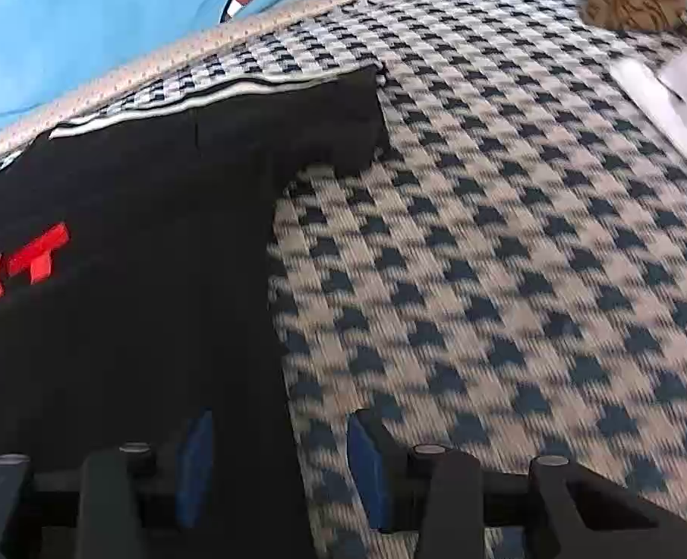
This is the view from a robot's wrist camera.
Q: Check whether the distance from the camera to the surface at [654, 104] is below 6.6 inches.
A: no
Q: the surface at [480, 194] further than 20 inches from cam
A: no
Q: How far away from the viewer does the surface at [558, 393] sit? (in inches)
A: 7.5
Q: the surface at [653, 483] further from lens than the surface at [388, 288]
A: no
